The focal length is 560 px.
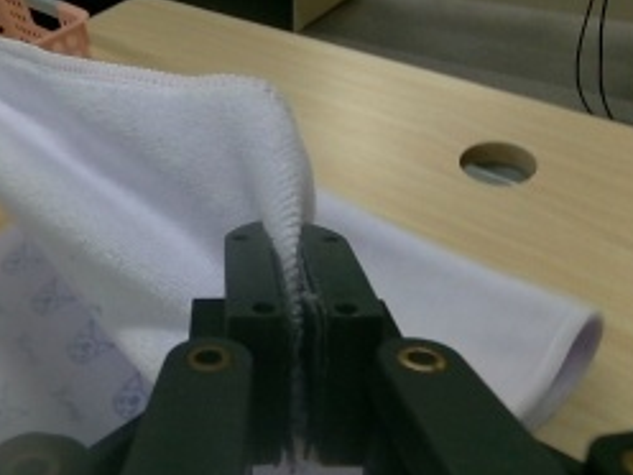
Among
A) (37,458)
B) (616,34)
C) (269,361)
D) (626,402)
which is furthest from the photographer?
(616,34)

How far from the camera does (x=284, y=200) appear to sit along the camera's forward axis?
4.69 inches

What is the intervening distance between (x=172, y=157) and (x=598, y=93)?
1.57m

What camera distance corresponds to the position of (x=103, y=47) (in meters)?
0.62

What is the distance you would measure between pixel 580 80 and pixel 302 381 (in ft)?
5.31

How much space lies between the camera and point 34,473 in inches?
1.99

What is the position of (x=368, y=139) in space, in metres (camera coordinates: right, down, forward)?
(0.039, -0.076, 0.442)

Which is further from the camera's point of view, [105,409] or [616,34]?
[616,34]

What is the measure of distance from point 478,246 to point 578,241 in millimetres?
56

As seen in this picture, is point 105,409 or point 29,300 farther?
point 29,300

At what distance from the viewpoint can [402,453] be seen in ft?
0.21

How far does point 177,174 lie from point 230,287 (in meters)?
0.06

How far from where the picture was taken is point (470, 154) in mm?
425

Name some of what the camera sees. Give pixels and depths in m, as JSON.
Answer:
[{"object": "hem", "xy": [292, 218], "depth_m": 0.115}]

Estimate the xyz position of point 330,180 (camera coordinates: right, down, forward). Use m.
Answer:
(0.008, -0.042, 0.409)

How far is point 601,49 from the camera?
1.41 meters

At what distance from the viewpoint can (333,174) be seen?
41.4cm

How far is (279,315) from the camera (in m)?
0.08
